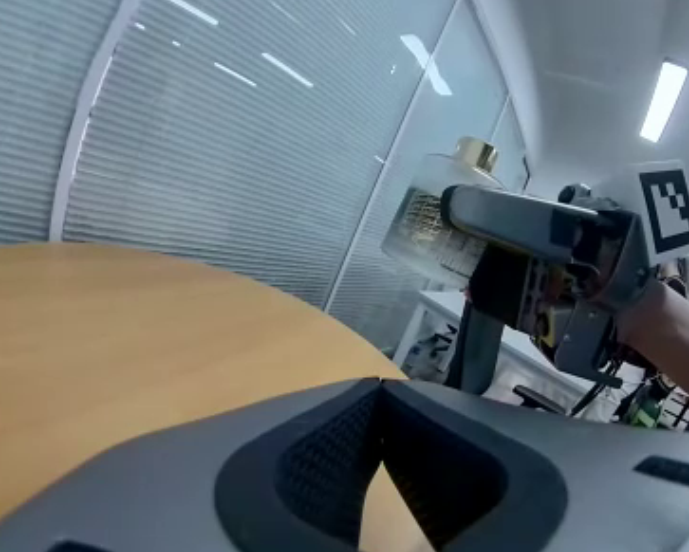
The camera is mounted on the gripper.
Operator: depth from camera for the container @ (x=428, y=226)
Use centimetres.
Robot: 16.5cm
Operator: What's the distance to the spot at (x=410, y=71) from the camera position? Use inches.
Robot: 41.9in
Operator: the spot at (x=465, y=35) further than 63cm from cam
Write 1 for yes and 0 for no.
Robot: 1
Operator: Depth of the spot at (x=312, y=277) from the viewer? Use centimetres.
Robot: 129.7cm
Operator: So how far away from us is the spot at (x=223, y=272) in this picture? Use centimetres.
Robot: 84.5cm
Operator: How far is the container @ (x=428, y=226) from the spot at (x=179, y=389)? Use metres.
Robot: 0.422m
